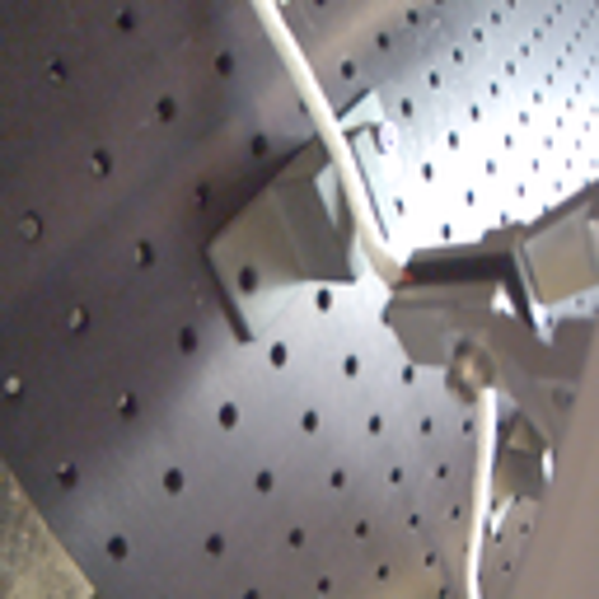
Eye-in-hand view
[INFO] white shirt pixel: not in frame
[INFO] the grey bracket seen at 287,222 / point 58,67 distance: 84 mm
